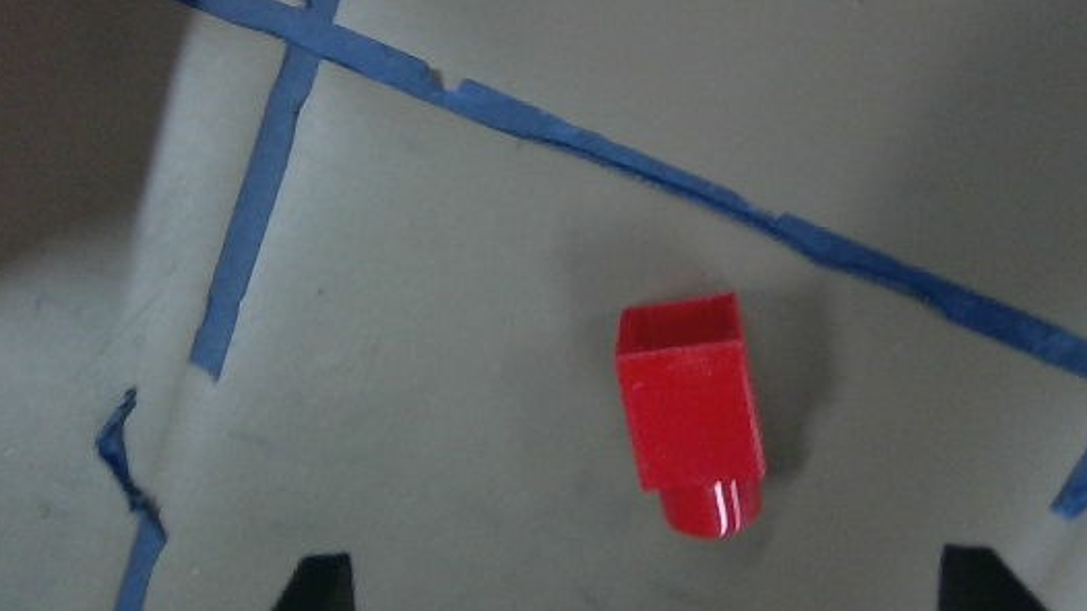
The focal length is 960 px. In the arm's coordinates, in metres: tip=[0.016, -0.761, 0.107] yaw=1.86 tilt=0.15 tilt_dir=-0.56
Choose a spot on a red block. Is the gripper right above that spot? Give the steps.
Red block: at (682, 370)
Going straight down, the gripper lands at: (652, 406)
Gap right in the image ≈ 0.007 m
Gap up in the image ≈ 0.009 m
Image right, in the arm's axes = (cos(yaw), sin(yaw)) = (cos(1.86), sin(1.86)) = (-0.285, 0.958)
Image up, in the arm's axes = (-sin(yaw), cos(yaw)) = (-0.958, -0.285)
Move = gap right * image right + gap up * image up = 0.007 * (-0.285, 0.958) + 0.009 * (-0.958, -0.285) = (-0.011, 0.004) m
Target = tip + move = (0.016, -0.761) + (-0.011, 0.004) = (0.005, -0.757) m
Length of the move = sqrt((-0.011)^2 + 0.004^2) = 0.012 m
Lined up (within 0.02 m)? 0.012 < 0.02, so yes
